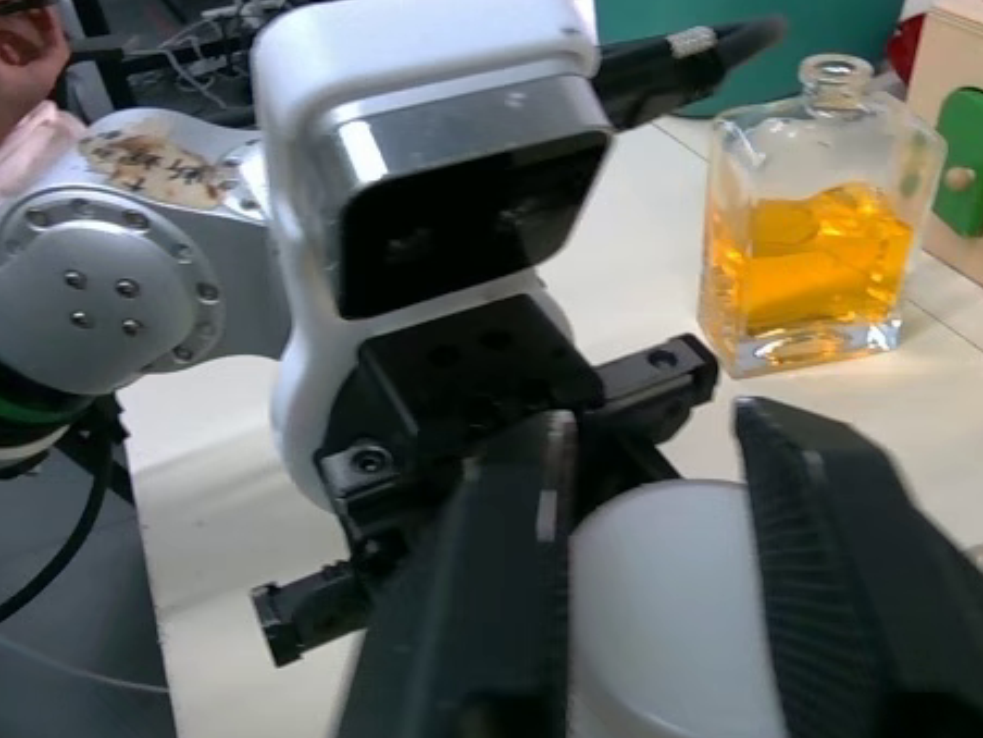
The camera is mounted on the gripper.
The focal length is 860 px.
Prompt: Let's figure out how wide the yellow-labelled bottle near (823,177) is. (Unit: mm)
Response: 96 mm

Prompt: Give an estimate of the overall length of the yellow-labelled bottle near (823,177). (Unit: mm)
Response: 142 mm

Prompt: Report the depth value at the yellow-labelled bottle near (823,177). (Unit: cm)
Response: 37.2 cm

